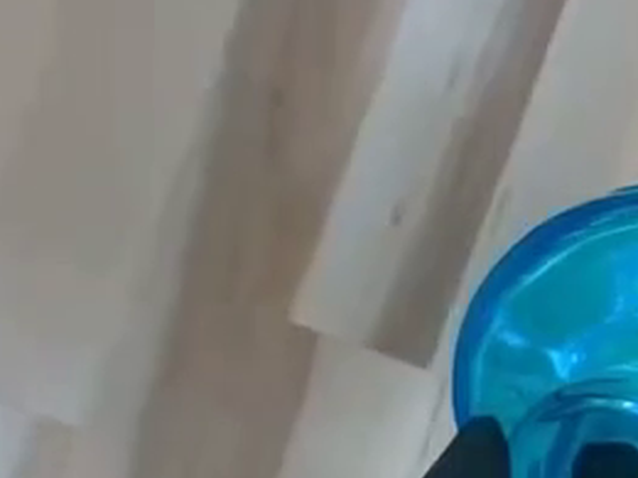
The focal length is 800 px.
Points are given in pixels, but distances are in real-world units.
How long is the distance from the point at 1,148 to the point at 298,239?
0.081 meters

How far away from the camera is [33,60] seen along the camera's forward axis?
0.236 m

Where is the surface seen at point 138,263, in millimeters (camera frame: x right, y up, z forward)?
(-49, -7, 235)

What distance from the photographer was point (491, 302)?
0.371ft

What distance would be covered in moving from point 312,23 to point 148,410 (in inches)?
4.71

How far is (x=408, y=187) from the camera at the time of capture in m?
0.238

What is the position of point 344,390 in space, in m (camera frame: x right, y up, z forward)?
(0.008, -0.045, 0.235)

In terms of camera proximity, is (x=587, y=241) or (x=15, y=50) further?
(x=15, y=50)

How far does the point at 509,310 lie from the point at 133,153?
15.0cm

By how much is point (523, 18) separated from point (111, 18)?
11.7 cm

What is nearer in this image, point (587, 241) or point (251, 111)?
point (587, 241)

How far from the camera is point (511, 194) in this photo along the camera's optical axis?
23.9 cm

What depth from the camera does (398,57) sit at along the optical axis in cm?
23.9

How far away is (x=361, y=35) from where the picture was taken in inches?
9.42

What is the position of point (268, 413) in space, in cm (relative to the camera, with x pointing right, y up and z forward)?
(-1.4, -5.1, 23.4)

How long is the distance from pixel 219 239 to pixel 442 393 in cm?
7.9

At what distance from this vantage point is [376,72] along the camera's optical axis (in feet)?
0.784

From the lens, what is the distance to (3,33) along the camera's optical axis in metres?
0.236

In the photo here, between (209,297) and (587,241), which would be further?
(209,297)

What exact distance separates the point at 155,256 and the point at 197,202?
19 mm

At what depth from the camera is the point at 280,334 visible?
0.771 ft
